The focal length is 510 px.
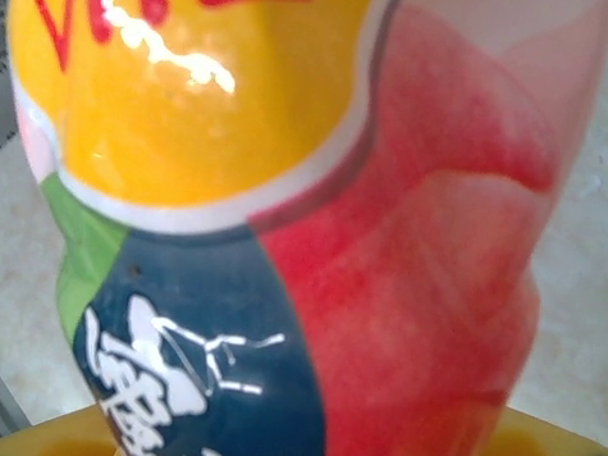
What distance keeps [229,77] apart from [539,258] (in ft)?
1.199

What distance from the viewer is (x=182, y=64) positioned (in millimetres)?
51

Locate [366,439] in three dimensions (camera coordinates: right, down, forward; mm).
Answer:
(6, 22, 52)

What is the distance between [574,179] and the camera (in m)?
0.388

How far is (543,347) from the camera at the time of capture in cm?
34.0

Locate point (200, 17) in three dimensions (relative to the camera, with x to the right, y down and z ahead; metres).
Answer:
(-0.011, -0.022, 0.050)

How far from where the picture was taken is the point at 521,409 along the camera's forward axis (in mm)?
327

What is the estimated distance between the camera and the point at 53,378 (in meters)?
0.437

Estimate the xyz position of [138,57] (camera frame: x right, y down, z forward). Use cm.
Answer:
(-1.7, -1.8, 5.2)

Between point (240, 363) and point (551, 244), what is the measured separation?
369 mm

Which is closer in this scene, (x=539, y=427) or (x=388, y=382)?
(x=388, y=382)

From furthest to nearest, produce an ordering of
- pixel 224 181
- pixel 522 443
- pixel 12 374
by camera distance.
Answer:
pixel 12 374
pixel 522 443
pixel 224 181

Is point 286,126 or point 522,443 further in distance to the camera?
point 522,443

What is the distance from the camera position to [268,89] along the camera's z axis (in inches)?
1.99

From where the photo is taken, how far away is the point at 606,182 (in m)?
0.379

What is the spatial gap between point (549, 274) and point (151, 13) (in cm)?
36.6

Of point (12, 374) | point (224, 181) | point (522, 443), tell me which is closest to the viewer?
point (224, 181)

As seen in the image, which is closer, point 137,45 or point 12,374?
point 137,45

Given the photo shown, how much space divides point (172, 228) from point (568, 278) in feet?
1.195

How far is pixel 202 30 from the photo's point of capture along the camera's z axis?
0.166 ft

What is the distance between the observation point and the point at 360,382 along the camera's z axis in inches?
2.04

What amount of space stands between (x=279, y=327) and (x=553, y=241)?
0.368 m

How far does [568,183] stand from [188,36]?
39.9 centimetres
